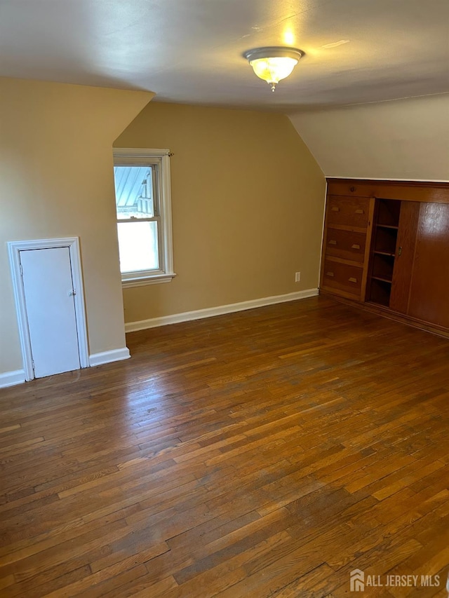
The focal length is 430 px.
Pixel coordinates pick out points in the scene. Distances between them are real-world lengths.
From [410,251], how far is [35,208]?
392 cm

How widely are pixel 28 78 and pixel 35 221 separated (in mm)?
1050

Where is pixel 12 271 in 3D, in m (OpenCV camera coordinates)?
(-1.70, -0.22, 3.45)

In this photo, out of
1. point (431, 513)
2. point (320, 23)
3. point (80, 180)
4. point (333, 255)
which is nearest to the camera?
point (320, 23)

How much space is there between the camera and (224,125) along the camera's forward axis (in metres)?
4.85

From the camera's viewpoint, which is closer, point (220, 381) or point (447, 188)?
point (220, 381)

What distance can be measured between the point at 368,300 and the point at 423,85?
293 centimetres

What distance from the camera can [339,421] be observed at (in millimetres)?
3129

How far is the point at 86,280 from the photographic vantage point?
3.81 m

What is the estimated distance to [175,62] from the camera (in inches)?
103

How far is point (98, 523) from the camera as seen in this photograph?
2.24 meters

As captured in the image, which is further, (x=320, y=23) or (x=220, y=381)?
(x=220, y=381)

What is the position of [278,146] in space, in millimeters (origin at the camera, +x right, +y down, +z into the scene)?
(671, -1888, 5305)

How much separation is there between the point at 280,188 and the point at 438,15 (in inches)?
145

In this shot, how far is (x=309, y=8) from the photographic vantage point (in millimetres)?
1718

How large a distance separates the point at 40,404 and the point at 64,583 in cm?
167

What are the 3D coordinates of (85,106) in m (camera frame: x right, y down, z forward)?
(-1.12, -1.55, 3.45)

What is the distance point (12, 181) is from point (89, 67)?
3.65ft

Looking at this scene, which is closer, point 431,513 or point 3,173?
point 431,513

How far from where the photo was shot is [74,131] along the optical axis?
11.4ft

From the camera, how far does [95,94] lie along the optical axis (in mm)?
3461

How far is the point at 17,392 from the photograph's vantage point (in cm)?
352

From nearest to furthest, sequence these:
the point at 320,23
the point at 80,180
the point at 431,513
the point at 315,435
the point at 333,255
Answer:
the point at 320,23
the point at 431,513
the point at 315,435
the point at 80,180
the point at 333,255
